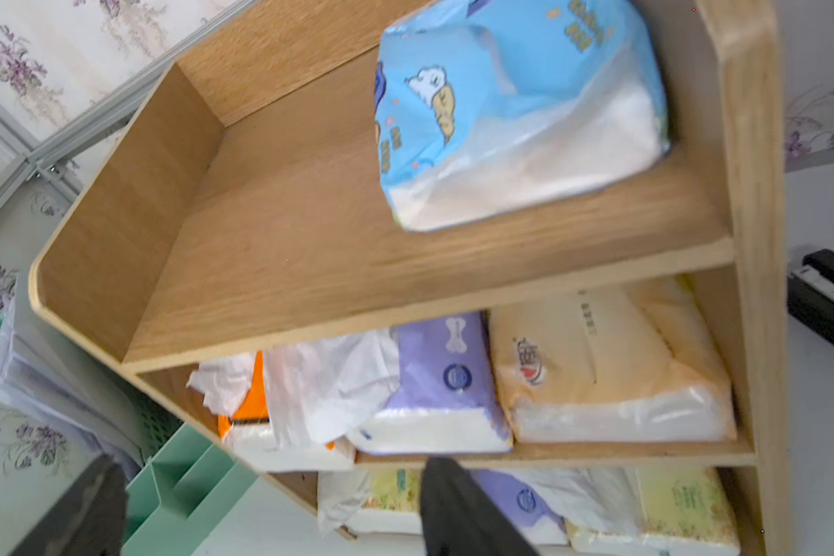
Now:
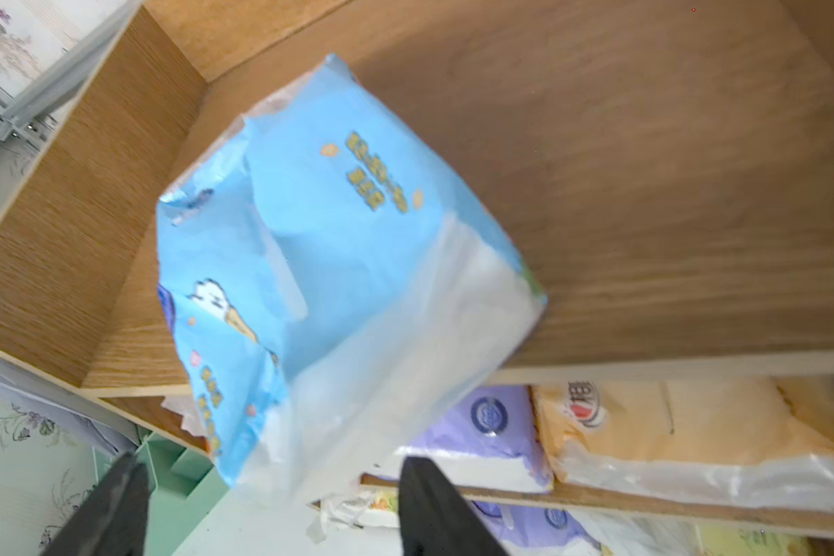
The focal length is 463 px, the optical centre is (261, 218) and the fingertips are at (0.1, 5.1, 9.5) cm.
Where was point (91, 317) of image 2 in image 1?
[130, 307]
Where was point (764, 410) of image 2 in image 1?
[655, 356]
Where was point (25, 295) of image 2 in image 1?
[83, 281]
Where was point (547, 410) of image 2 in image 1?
[502, 375]
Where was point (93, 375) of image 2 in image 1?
[132, 352]
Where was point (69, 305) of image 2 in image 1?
[114, 295]
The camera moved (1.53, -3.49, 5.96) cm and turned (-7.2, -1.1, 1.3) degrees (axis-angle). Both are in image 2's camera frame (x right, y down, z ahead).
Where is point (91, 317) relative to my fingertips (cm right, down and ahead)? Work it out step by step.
Same point in image 1: (130, 307)
Lens distortion: small
Corrected for the turn = (130, 307) rotated by (7.2, 1.1, -1.3) degrees = (143, 250)
Shift in y = 250 - 317 = -67 px
Pixels from centre = 250 - 218 = 32 px
Depth = (focal length * move down - pixels from centre * move ahead) / shift = (463 * (-3.49) - 32 * 5.96) / (-67) = (-1615.87 - 190.72) / (-67) = -1806.59 / (-67) = 27.0 cm
Right of the camera ≈ -9.9 cm
Down from the camera ≈ 5.4 cm
Offset = (right, down, depth) - fingertips = (-9.9, 5.4, 27.0) - (0.1, 5.1, 9.5) = (-10.0, 0.3, 17.5) cm
If I closed now, would that point be between the fingertips? no
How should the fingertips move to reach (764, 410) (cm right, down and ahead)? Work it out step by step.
Same point in image 1: (655, 356)
Lens distortion: small
Corrected for the turn = (655, 356) rotated by (7.2, 1.1, -1.3) degrees = (662, 288)
Shift in y = 288 - 410 = -122 px
Pixels from centre = 288 - 218 = 70 px
Depth = (focal length * move down - pixels from centre * move ahead) / shift = (463 * (-3.49) - 70 * 5.96) / (-122) = (-1615.87 - 417.2) / (-122) = -2033.07 / (-122) = 16.7 cm
Right of the camera ≈ 18.2 cm
Down from the camera ≈ 6.5 cm
Offset = (right, down, depth) - fingertips = (18.2, 6.5, 16.7) - (0.1, 5.1, 9.5) = (18.1, 1.4, 7.2) cm
If I closed now, would that point be between the fingertips? no
